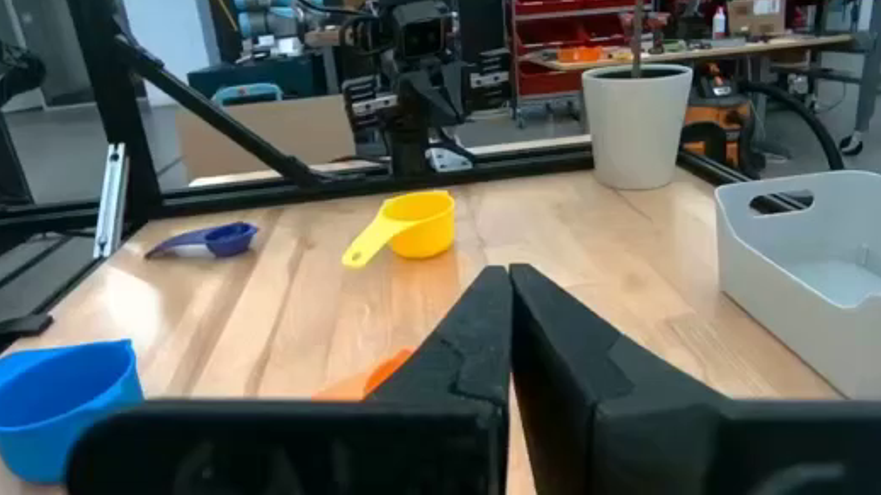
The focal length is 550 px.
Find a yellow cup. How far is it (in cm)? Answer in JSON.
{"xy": [410, 225], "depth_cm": 52.2}
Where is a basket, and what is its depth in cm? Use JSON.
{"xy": [858, 273], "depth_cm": 44.7}
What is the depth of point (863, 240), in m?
0.45
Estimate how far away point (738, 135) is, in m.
2.99
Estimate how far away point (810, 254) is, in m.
0.46
